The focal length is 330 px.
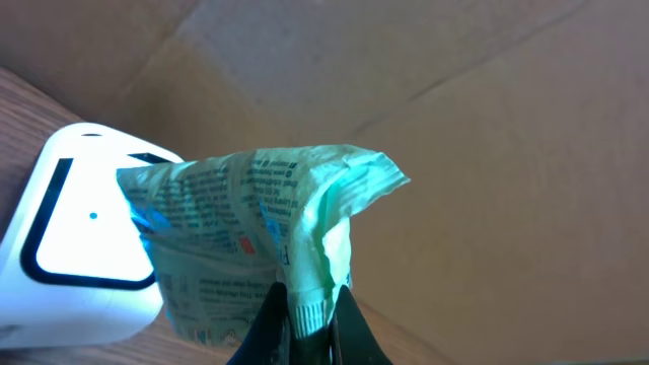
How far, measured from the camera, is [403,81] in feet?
0.761

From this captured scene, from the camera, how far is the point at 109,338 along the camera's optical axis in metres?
0.212

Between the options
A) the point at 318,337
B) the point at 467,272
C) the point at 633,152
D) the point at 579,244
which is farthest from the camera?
the point at 467,272

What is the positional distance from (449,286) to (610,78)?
0.967 ft

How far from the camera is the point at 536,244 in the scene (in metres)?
0.345

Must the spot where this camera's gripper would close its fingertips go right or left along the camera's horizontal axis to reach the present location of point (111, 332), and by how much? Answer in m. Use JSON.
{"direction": "left", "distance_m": 0.130}

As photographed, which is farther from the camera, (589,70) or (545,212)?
(545,212)

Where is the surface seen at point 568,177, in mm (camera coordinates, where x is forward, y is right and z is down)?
(277, 210, -3)

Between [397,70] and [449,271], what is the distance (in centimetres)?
27.4

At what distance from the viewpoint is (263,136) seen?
0.923 feet

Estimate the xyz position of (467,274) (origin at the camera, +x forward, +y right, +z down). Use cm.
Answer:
(39.9, 17.9, 11.4)

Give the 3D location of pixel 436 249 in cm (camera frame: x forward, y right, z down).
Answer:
(37.0, 13.0, 7.8)

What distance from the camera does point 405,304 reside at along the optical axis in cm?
47.3

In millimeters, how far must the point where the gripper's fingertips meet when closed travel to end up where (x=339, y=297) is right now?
15

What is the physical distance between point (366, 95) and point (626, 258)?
1.114 feet

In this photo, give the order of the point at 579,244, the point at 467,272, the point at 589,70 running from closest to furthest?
1. the point at 589,70
2. the point at 579,244
3. the point at 467,272

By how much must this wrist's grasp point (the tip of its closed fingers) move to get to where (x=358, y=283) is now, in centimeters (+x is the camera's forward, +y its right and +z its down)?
(34.8, 5.0, 10.3)

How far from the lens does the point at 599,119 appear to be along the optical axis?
23.5 cm

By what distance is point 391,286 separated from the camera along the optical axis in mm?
439

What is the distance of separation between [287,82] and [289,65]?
14 mm

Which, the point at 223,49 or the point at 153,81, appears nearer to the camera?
the point at 223,49

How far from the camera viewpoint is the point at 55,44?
239mm

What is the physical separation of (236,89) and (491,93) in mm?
186

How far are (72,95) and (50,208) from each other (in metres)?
0.146

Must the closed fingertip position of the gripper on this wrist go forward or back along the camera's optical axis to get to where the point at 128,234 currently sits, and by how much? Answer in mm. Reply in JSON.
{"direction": "forward", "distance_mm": 99}

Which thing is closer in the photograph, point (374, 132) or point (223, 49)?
point (223, 49)

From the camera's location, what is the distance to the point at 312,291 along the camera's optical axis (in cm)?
7.6
